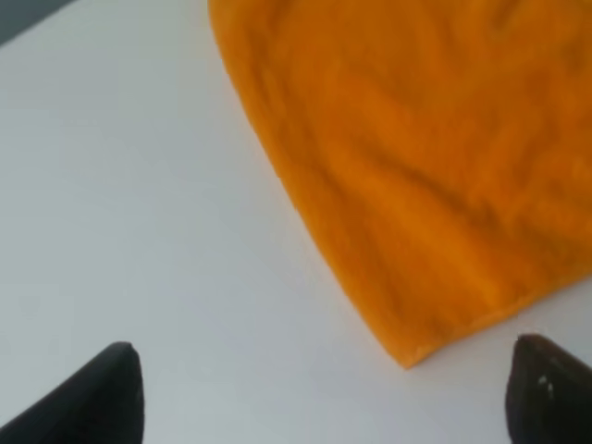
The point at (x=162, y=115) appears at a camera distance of 425mm.
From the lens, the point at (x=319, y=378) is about 332mm away.
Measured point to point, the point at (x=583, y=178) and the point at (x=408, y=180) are 102mm apart.
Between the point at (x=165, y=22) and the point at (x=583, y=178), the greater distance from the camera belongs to the point at (x=165, y=22).
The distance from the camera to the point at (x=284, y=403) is 331mm.
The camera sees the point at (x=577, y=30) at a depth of 379mm.
